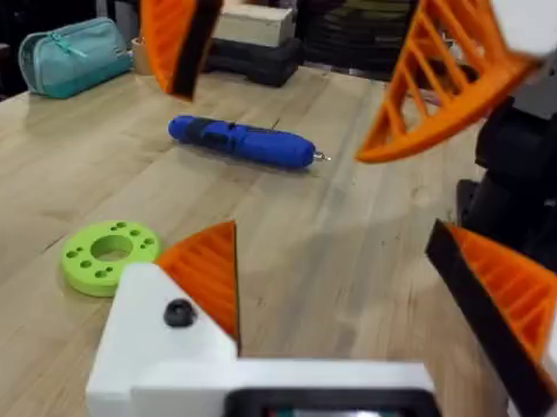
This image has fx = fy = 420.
To grasp the screwdriver, what opening width is needed?

about 5.0 cm

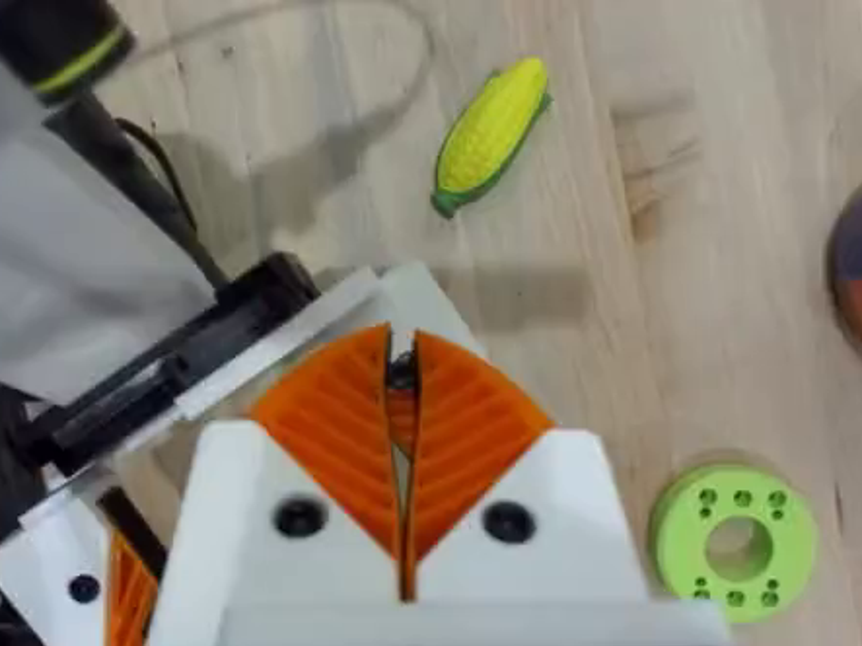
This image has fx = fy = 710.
To grasp the toy corn, what opening width is needed?

about 3.6 cm

